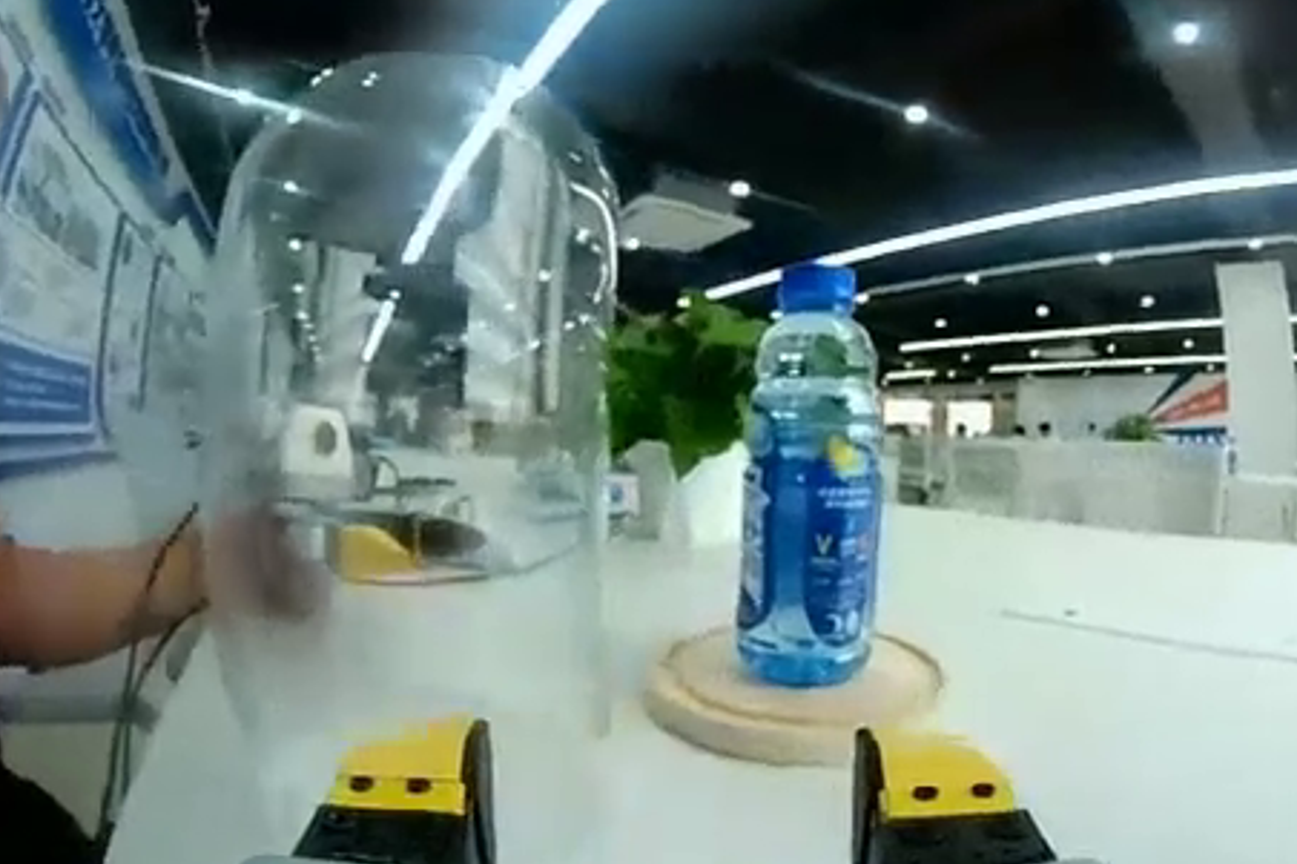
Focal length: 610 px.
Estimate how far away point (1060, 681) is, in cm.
28.3
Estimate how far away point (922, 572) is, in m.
0.610
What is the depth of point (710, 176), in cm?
374.3
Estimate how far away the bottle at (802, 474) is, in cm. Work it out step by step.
Real size ≈ 6.3 cm
Edge pixels: (747, 472), (879, 478)
Size in pixels = √((879 - 747)² + (478 - 472)²) = 132 px
Depth = focal length × real size / size in pixels = 610 × 6.3 / 132 = 29.1 cm
